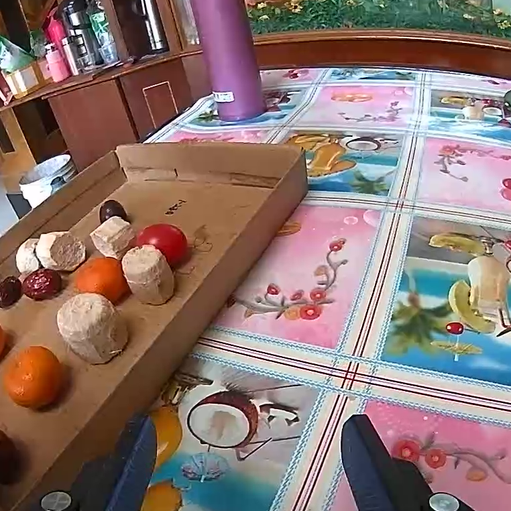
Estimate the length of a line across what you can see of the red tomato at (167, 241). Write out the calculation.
Actual size ~ 3.5 cm
Edge pixels: (144, 227), (189, 256)
Size in the image = sqrt((189 - 144)**2 + (256 - 227)**2) = 54 px
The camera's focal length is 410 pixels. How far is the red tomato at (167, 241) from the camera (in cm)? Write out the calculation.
Distance = focal length * actual size / size in the image = 410 * 3.5 / 54 = 26.6 cm
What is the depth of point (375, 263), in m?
0.239
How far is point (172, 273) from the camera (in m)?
0.242
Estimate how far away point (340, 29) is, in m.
1.037
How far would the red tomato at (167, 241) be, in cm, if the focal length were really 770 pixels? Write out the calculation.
Distance = focal length * actual size / size in the image = 770 * 3.5 / 54 = 49.9 cm
